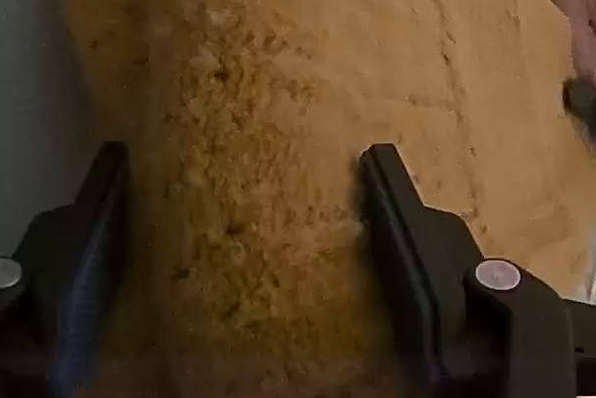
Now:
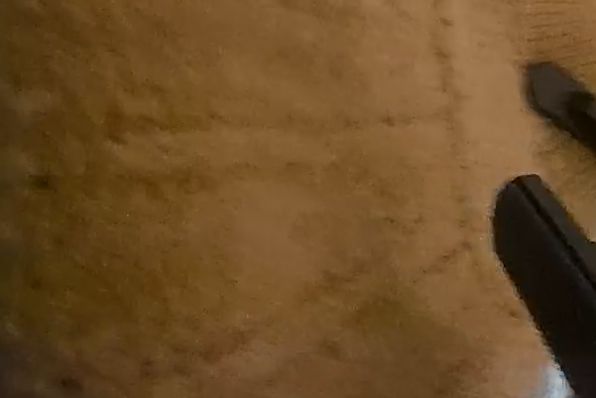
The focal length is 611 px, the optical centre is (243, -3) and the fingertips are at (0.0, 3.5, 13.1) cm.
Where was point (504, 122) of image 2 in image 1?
[504, 120]
